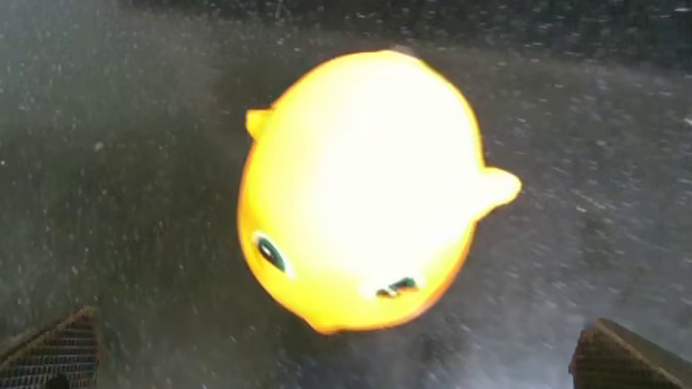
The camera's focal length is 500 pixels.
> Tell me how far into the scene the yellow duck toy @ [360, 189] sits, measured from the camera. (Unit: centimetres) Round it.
Maybe 11 centimetres.
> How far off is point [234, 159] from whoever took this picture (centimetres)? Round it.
I'd say 25 centimetres.
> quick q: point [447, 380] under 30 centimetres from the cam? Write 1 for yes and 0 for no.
1
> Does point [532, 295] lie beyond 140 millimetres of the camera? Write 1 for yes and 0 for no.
1
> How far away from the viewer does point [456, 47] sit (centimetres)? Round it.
It's 26 centimetres away.
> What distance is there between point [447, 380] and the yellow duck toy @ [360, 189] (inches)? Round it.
I'd say 6 inches.
